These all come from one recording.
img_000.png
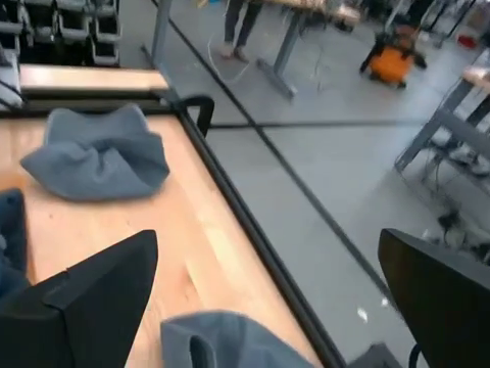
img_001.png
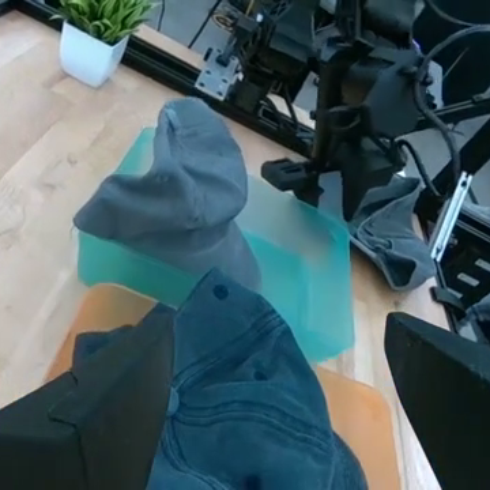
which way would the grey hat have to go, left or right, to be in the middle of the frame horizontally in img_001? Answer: right
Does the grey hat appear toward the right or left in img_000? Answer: left
